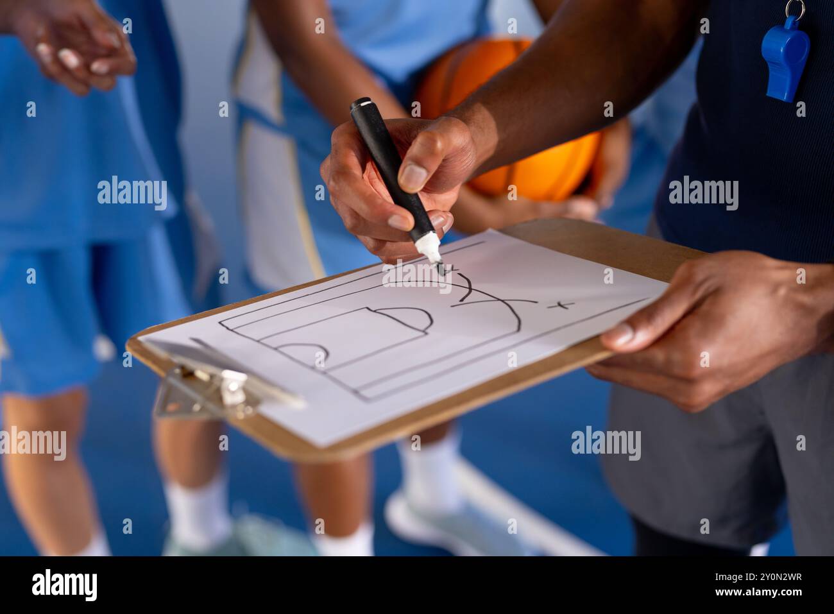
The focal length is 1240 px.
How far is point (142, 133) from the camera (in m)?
1.355
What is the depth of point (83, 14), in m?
1.123
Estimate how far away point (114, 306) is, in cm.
138.5
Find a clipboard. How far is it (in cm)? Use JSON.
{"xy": [247, 391], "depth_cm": 71.0}
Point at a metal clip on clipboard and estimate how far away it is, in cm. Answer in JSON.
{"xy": [213, 386], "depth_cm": 71.3}
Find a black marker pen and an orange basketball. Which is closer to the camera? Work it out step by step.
Black marker pen: at (391, 174), depth: about 83.0 cm
Orange basketball: at (525, 172), depth: about 136.3 cm
Depths: 83.0 < 136.3
Closer to the camera: black marker pen
